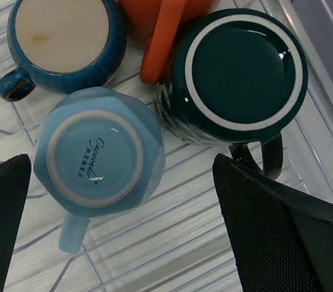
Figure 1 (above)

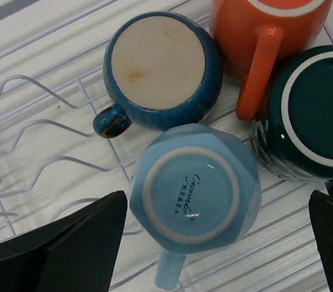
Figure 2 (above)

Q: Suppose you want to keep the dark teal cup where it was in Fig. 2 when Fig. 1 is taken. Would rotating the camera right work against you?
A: yes
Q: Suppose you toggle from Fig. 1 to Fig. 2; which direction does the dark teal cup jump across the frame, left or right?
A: right
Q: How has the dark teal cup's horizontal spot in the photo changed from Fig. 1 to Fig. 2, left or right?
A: right
